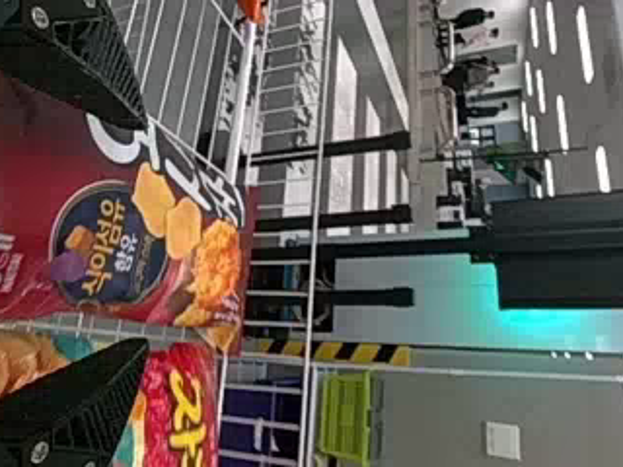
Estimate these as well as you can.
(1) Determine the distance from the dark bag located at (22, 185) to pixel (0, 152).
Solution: about 0.016 meters
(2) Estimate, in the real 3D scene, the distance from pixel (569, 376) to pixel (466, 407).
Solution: about 0.421 meters
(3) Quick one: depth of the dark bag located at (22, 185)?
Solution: about 0.183 meters
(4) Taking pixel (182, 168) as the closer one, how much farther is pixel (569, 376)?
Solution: about 1.357 meters
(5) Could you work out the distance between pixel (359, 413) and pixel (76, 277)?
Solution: about 1.633 meters
